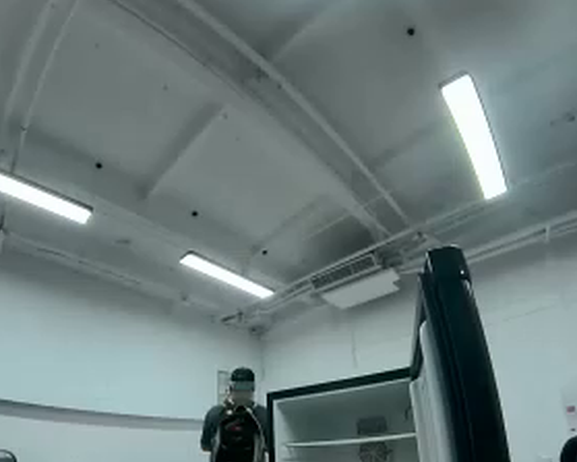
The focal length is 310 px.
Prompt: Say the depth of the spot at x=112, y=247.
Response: Estimated at 3514 mm.

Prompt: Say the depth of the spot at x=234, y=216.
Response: Estimated at 3598 mm.

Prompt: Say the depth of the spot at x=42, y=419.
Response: Estimated at 2350 mm.

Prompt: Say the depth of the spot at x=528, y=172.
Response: Estimated at 3269 mm.

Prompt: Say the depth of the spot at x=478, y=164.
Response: Estimated at 2210 mm.

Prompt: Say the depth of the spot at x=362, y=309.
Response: Estimated at 4088 mm.

